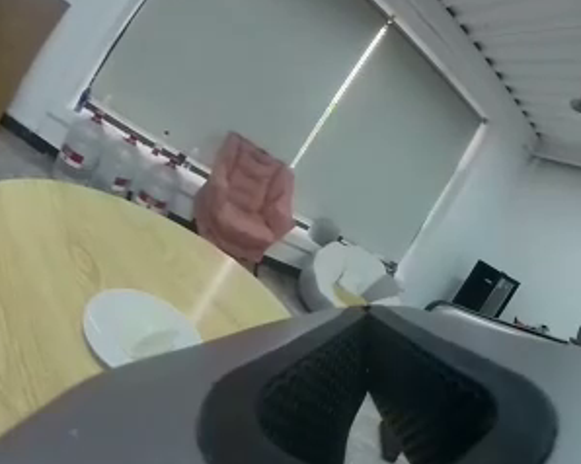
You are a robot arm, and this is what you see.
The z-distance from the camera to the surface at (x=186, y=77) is 191 cm.
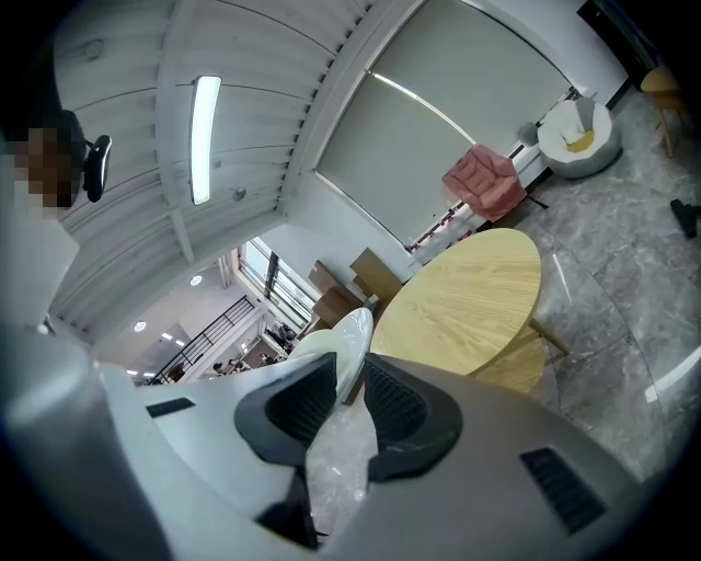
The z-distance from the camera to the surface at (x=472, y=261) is 40 cm.
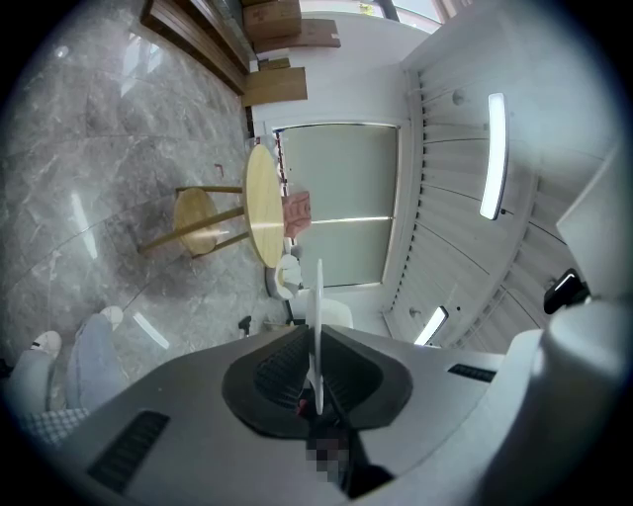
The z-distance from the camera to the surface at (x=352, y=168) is 222 cm.
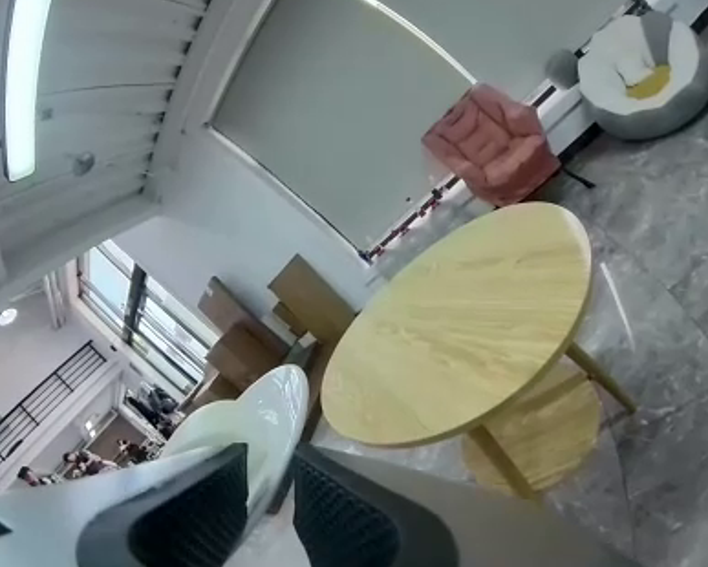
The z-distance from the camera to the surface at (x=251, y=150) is 232 cm.
